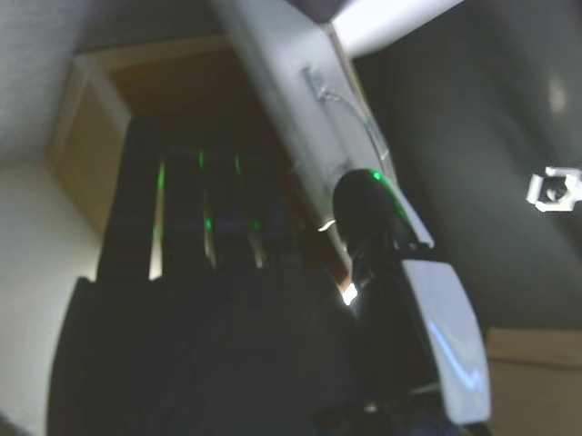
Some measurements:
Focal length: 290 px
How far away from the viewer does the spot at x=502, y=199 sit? 0.789 m
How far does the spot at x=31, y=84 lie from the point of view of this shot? 0.166 m
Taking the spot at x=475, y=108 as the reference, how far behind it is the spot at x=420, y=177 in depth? 0.158 m
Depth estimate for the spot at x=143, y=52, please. 0.181 m
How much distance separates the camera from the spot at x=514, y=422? 1.599 m
